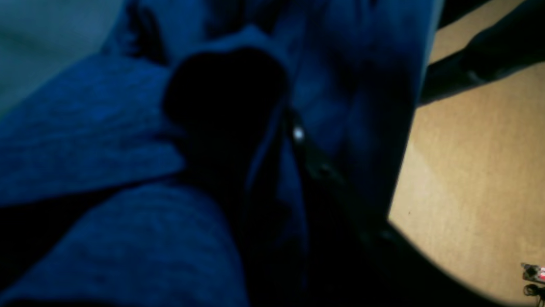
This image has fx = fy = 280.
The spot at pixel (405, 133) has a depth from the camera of 0.18 m.
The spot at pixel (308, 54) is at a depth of 0.17 m.
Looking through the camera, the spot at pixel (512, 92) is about 1.42 m away.
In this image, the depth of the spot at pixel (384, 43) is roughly 0.18 m.
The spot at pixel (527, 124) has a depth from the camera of 1.43 m.
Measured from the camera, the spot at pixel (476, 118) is 1.33 m away.
